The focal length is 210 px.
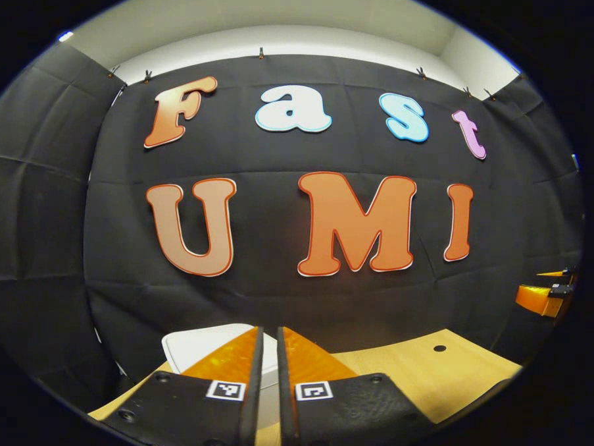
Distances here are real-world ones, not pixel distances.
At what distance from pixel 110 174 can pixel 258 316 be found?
797 mm

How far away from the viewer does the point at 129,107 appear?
1.840 feet

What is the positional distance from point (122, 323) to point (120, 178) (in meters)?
0.64

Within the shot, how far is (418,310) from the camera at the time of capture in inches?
24.38

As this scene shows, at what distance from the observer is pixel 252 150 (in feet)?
1.93

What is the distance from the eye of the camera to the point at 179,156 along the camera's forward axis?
58.1 centimetres

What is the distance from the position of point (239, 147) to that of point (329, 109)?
336 mm

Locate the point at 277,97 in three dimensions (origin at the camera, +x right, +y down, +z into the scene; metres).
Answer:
(-0.050, -0.492, 0.604)

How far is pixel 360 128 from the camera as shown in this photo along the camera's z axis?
0.60m

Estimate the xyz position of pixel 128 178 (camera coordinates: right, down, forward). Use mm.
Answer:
(-601, -192, 566)

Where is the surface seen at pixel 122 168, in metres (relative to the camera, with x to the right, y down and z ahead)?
(-0.636, -0.237, 0.558)

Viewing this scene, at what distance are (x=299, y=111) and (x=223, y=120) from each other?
0.837 feet

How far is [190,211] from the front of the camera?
1.885 feet

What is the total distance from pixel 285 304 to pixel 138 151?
80.9 centimetres

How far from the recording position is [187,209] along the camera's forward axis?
0.57 m

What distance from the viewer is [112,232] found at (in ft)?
1.72

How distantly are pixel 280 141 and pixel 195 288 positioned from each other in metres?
0.60

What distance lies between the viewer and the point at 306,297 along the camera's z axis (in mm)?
596
